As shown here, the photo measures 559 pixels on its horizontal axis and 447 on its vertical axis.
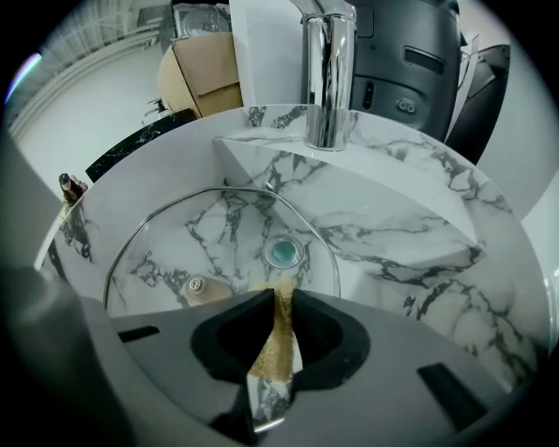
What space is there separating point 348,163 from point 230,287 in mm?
195

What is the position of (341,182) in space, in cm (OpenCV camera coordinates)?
(5.5, -3.8, 10.9)

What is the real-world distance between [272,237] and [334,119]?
178 mm

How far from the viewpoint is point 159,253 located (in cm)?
19.6

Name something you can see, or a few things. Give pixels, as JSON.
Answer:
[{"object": "smooth chrome faucet", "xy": [327, 79]}, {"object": "round clear glass pot lid", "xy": [219, 231]}, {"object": "white grey-veined marble sink", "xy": [410, 228]}]

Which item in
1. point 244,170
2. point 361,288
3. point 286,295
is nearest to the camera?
point 286,295

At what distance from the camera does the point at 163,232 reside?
0.690ft

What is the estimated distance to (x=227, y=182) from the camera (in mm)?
282

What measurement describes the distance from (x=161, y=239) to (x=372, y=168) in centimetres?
34.6

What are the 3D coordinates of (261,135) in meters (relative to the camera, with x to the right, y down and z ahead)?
(-0.029, -0.133, 0.174)

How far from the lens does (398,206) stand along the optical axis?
85 mm

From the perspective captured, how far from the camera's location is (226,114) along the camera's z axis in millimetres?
196

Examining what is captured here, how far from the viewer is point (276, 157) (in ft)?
0.466

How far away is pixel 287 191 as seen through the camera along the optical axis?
0.552ft

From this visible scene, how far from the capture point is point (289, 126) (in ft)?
0.595

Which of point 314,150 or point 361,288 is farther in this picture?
point 361,288

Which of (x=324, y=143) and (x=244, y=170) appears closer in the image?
(x=324, y=143)

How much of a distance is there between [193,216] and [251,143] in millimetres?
198
